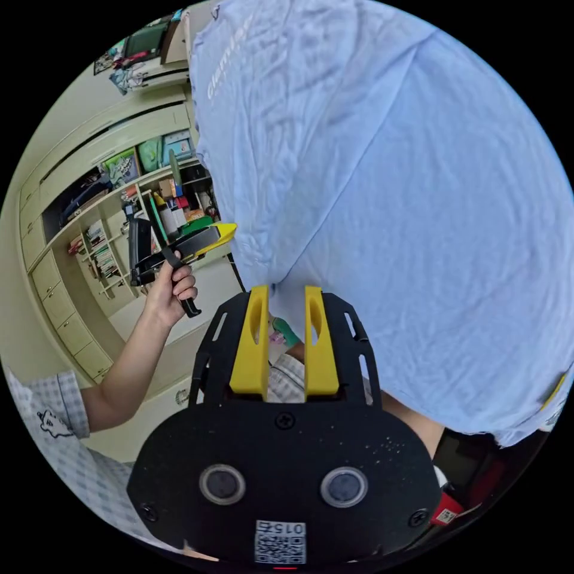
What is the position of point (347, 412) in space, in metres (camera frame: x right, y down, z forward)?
(0.019, 0.040, 0.046)

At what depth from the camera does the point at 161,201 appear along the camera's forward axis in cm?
170.9

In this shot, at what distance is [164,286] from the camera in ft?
0.688

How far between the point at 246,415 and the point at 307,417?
2.0 cm

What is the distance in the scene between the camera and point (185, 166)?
1.454 meters

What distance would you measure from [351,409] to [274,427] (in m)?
0.026

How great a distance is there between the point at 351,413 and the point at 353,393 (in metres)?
0.013

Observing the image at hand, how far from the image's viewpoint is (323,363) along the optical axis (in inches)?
2.73

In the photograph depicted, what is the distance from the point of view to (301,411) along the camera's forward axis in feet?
0.156

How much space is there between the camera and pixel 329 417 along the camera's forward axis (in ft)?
0.149

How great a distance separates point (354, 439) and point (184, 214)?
8.772 ft

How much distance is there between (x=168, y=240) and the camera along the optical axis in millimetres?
1867

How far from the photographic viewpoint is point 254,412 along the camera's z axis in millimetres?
47

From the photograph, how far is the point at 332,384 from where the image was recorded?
0.201 feet

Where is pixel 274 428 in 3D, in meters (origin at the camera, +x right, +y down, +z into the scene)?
(-0.005, 0.042, 0.042)

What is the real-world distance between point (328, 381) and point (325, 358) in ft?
0.036

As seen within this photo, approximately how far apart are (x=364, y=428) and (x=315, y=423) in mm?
17

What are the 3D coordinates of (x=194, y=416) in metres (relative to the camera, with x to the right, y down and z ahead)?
(-0.032, 0.042, 0.043)
